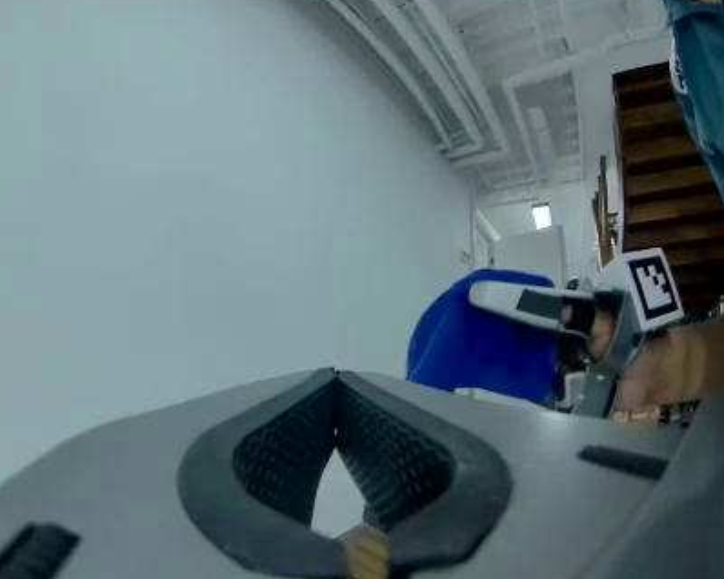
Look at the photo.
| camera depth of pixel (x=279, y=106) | 0.87 metres |
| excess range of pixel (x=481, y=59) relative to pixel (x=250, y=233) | 0.64 metres |
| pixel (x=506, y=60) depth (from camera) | 1.43 metres |
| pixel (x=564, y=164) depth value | 2.44 metres |
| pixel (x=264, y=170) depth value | 0.84 metres |
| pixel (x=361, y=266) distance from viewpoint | 1.26 metres |
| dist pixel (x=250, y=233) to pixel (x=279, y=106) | 0.53 metres |
